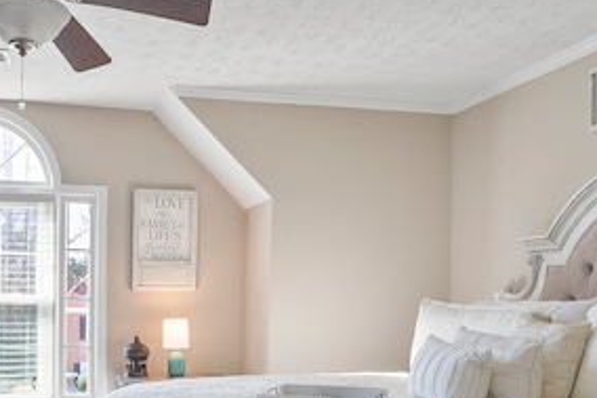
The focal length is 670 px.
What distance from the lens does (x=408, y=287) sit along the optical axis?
14.3 ft

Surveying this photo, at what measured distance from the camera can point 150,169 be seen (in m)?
4.44

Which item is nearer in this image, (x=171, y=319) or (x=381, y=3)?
(x=381, y=3)

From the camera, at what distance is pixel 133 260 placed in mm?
4285

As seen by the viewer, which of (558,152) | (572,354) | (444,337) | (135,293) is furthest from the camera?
(135,293)

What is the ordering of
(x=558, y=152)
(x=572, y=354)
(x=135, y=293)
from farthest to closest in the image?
1. (x=135, y=293)
2. (x=558, y=152)
3. (x=572, y=354)

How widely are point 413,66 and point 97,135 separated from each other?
2.02m

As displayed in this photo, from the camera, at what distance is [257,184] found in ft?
13.5

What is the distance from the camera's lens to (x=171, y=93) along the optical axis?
3.96 meters

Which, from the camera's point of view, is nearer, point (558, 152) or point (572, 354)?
point (572, 354)

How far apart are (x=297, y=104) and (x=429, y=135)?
0.91 m

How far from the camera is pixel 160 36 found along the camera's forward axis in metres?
3.18

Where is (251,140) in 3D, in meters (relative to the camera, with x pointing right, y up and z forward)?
(-0.30, 0.35, 4.11)

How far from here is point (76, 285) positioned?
423cm

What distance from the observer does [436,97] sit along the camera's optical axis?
4.38 m

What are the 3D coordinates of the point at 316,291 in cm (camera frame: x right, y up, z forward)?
(10, -58, 416)

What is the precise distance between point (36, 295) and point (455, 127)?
2920 mm

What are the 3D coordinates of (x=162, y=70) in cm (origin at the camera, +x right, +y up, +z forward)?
(-75, 69, 365)

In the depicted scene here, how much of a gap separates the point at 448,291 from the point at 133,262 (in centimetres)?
205

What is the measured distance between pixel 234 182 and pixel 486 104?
1.59 metres

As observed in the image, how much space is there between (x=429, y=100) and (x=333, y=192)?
2.75ft

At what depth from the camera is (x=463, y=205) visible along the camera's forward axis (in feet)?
14.4

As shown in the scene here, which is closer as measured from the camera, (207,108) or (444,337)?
(444,337)
